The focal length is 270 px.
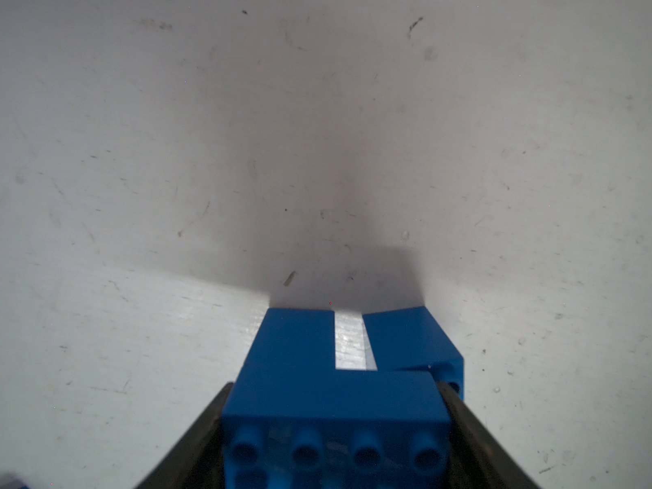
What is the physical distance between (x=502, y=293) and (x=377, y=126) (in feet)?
0.312

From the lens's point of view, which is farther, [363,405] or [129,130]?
[129,130]

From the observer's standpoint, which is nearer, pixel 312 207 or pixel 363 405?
pixel 363 405

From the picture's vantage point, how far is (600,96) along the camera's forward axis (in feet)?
0.361

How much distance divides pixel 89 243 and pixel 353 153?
11.8 cm

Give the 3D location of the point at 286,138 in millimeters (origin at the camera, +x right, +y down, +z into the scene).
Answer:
(-16, -41, 112)

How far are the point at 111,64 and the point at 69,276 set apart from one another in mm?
85

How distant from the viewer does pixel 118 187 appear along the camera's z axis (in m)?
0.115

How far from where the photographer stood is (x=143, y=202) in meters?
0.117

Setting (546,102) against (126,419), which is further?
(126,419)

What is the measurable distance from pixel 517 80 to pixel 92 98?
0.167 meters

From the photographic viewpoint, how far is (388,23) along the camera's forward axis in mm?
103

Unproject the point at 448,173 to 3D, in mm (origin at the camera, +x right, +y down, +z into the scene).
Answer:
(53, -29, 117)

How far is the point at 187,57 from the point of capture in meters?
0.104

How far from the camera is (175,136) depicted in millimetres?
111

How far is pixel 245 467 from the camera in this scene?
0.074 m

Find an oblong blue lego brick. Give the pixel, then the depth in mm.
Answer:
[333, 402], 79 mm

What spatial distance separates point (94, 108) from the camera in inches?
4.23
